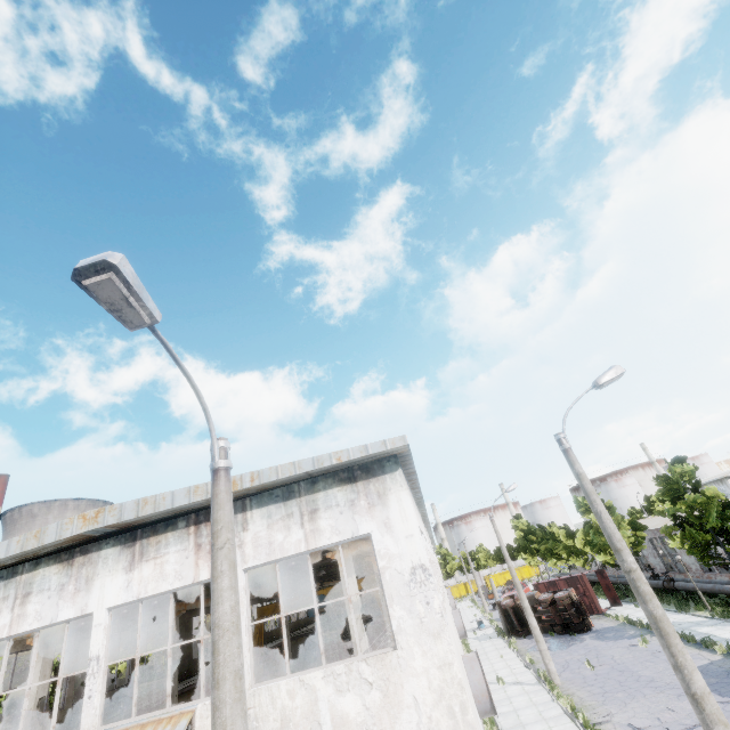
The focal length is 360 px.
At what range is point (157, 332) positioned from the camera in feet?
14.5

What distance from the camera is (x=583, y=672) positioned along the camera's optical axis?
67.2 ft

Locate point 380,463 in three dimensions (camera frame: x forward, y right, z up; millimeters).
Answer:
(10875, 459, -2940)

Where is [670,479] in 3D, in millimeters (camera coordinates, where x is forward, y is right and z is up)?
(23641, 19762, -7425)

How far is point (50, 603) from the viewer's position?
35.0ft

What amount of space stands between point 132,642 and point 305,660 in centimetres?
2931

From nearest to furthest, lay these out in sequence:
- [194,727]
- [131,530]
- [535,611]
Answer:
[194,727]
[131,530]
[535,611]

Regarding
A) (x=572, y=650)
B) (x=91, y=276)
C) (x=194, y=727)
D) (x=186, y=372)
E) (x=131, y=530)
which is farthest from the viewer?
(x=572, y=650)

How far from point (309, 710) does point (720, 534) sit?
90.7 feet

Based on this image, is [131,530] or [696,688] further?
[131,530]

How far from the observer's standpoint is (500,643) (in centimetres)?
3178

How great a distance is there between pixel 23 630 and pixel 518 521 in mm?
74401

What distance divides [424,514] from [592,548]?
70.2 ft

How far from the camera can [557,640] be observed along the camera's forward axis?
2802 cm

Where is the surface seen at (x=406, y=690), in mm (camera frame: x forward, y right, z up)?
(8312, 948, -7416)

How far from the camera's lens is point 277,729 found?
8.39 m

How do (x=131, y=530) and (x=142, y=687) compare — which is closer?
(x=131, y=530)

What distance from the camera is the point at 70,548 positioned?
11578 mm

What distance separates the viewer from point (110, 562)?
35.8 feet

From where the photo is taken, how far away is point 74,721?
56.3ft

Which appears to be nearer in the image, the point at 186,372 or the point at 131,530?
the point at 186,372

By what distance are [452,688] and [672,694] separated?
14.9m

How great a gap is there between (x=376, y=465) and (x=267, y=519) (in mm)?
3561
